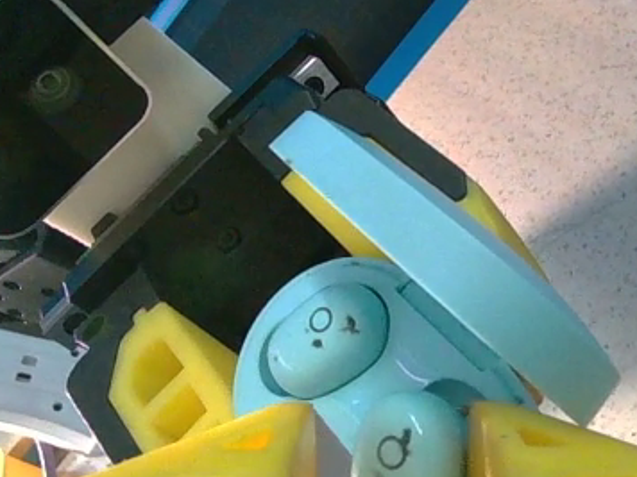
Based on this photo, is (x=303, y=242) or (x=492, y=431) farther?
(x=303, y=242)

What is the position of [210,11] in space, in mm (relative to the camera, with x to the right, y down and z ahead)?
(-105, -222, 679)

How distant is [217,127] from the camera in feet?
0.571

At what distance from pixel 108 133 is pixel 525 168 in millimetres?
416

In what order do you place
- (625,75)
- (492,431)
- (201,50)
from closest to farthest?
(492,431), (625,75), (201,50)

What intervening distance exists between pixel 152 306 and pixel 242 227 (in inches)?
1.22

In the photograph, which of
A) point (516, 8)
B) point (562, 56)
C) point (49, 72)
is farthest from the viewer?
point (516, 8)

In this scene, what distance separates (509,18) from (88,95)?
0.545 meters

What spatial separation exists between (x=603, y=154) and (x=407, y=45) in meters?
0.330

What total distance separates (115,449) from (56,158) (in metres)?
0.055

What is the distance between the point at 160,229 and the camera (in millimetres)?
159

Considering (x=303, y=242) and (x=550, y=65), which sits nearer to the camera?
(x=303, y=242)

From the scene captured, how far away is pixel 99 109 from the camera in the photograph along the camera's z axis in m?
0.137

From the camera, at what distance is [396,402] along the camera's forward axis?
0.092m

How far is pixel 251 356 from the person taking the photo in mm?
117

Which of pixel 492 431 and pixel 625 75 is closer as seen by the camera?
pixel 492 431

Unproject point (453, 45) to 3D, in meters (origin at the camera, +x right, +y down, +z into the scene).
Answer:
(0.130, -0.186, 0.653)

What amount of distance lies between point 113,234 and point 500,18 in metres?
0.539

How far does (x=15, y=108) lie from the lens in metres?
0.126

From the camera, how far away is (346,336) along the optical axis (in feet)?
0.352

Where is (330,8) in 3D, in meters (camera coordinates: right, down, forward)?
(0.012, -0.239, 0.710)

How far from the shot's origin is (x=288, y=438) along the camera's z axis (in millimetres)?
81

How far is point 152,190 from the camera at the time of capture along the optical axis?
162 mm
